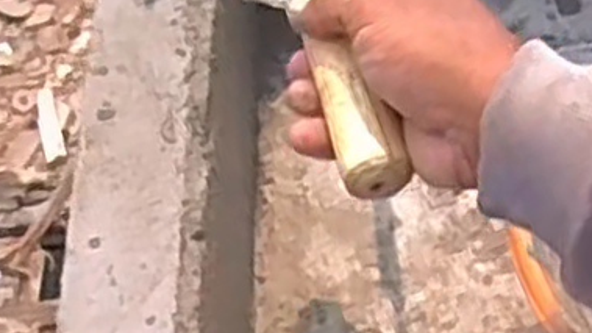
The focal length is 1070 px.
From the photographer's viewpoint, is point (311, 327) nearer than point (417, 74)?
No

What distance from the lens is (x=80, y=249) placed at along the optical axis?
674 mm

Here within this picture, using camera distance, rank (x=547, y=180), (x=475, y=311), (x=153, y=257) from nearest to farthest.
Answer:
(x=547, y=180), (x=153, y=257), (x=475, y=311)

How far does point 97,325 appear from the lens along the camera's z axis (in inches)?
25.64

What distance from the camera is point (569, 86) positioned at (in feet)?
1.361

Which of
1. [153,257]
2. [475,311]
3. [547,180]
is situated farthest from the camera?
[475,311]

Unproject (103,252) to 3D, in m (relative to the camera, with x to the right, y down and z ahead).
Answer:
(-0.119, 0.053, 0.671)

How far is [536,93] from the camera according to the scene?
41.7cm

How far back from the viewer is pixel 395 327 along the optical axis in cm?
87.7

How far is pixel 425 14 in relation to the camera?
43.6cm

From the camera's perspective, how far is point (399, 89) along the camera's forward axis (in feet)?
1.458

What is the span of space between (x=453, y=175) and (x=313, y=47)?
0.107m

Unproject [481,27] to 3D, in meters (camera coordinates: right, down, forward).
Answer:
(0.077, -0.057, 0.438)

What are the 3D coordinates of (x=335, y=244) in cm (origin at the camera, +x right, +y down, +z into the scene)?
(3.3, 6.6, 91.3)

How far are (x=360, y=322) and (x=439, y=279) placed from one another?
0.076m

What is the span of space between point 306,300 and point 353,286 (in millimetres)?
41

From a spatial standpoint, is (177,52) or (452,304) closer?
(177,52)

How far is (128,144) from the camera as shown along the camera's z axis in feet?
2.317

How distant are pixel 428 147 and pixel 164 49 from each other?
0.324 meters

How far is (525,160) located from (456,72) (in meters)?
0.044

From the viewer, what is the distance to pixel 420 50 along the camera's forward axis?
43.1 centimetres

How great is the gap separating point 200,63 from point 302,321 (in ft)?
0.860
